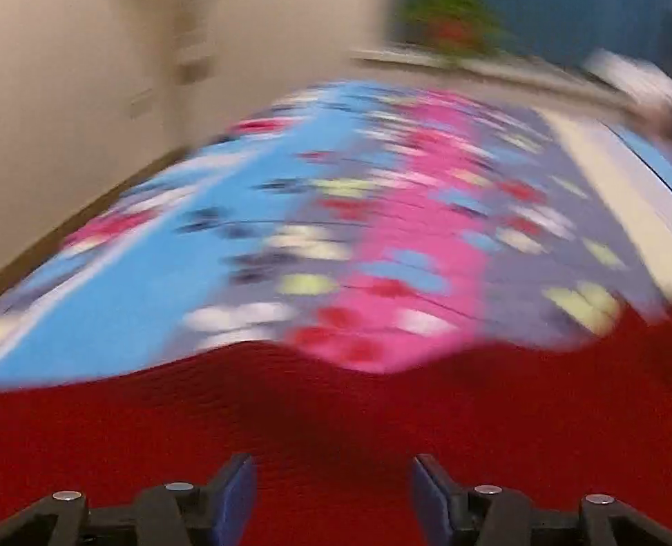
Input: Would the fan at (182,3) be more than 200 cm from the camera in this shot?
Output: No.
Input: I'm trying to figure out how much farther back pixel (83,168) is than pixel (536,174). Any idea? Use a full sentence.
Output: Measured from the camera, pixel (83,168) sits behind pixel (536,174) by 83 cm.
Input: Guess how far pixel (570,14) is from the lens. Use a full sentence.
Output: The z-distance from the camera to pixel (570,14) is 199 cm.
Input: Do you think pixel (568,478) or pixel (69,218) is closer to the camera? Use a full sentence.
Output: Looking at pixel (568,478) and pixel (69,218), the camera sits closer to pixel (568,478).
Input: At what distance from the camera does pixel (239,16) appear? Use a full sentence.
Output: Pixel (239,16) appears at a camera distance of 172 cm.
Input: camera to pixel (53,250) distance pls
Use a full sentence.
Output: The distance between the lens and pixel (53,250) is 143 cm.
